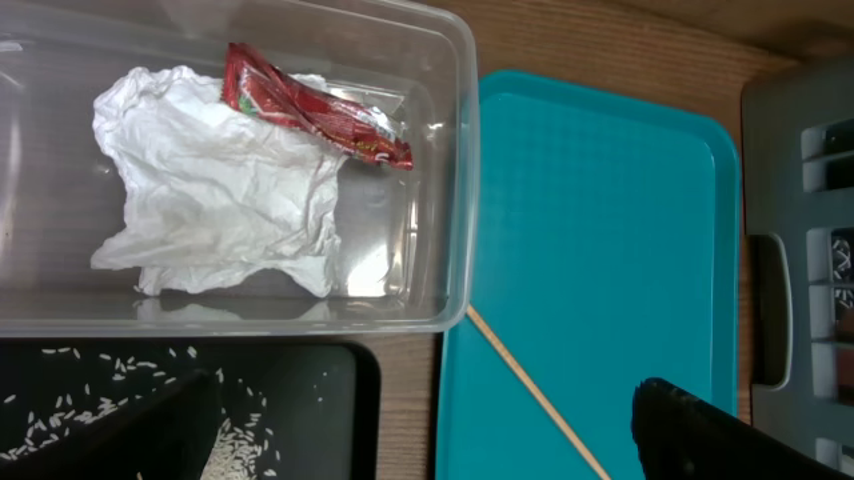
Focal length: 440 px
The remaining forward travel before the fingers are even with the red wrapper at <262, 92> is 8.9 in.
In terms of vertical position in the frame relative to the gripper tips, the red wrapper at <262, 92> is further up.
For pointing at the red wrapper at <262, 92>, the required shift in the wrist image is up.
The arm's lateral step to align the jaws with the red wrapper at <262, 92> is 4.3 in to the left.
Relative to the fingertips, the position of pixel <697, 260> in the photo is higher.
